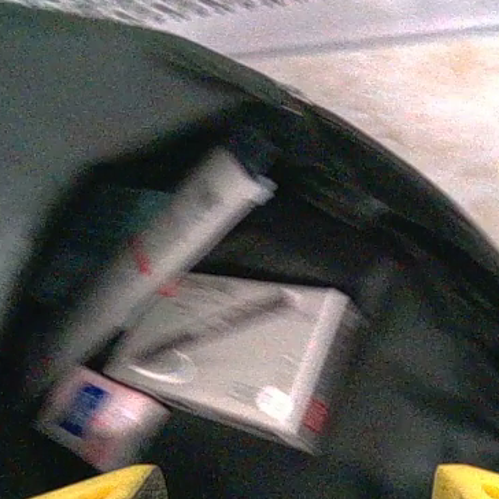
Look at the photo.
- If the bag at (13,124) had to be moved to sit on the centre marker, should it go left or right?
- Right
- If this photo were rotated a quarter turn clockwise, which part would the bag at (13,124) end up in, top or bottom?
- Top
